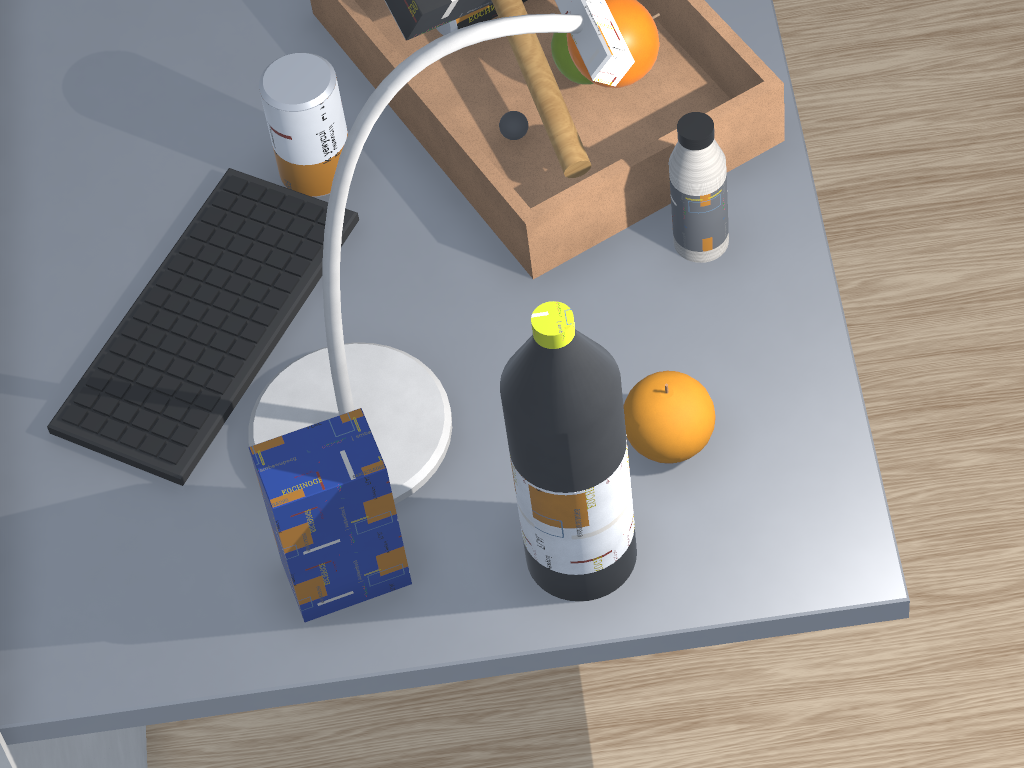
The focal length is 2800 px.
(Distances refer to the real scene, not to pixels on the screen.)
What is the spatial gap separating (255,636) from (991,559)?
1.03 m

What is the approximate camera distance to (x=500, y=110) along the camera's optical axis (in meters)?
2.48

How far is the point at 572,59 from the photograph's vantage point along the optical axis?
241.3cm

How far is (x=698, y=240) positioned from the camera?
7.699ft

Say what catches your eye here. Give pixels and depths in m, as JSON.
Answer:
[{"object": "can", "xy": [304, 121], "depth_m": 2.363}, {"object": "box", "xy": [332, 514], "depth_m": 2.097}]

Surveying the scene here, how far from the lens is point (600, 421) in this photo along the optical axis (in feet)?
6.58

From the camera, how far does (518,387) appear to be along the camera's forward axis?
200.1 cm

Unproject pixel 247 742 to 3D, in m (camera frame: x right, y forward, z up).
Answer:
(-0.273, 2.894, -0.370)

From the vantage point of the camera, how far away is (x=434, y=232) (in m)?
2.42

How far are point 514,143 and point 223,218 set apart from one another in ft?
0.86

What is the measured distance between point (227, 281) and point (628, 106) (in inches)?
15.35

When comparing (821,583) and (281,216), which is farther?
(281,216)

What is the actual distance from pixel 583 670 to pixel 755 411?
2.294ft

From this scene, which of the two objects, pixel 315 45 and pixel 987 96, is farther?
pixel 987 96

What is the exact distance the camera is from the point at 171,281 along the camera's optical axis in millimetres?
2387

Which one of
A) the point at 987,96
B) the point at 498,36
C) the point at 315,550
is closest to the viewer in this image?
the point at 498,36

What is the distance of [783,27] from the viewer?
3403mm

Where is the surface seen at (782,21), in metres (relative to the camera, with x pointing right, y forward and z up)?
(0.329, 3.409, 0.441)
